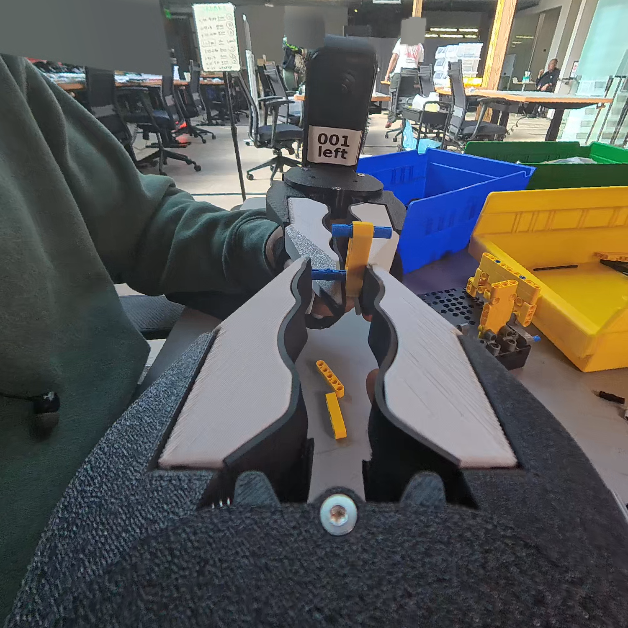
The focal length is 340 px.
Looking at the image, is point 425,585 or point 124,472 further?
point 124,472

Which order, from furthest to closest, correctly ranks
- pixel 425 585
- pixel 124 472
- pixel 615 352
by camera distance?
pixel 615 352
pixel 124 472
pixel 425 585

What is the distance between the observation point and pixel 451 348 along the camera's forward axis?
0.09m

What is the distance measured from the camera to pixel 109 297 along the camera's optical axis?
29.4cm

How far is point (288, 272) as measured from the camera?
122 mm

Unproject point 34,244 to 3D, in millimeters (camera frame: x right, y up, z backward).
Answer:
(-179, 47, -234)

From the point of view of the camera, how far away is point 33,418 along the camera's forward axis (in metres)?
0.21

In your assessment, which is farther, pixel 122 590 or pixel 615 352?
pixel 615 352

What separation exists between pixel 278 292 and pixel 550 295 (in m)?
0.29

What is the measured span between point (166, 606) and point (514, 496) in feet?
0.18

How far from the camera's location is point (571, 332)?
264 mm

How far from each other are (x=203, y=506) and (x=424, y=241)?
1.323ft

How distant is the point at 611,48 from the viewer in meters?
3.89

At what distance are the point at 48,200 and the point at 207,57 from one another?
2.30 meters

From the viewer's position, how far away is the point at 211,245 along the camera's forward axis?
0.36 meters

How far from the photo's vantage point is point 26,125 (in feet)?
0.82

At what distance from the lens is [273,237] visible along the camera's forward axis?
309mm

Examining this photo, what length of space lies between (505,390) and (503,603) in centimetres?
4.2

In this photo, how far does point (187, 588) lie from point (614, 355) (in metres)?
0.35

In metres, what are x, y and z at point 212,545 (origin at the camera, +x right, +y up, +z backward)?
(-0.014, -0.033, -0.051)

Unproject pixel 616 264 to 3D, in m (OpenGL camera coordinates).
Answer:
(0.397, 0.066, -0.402)

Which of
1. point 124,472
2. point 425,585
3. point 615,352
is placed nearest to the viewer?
point 425,585
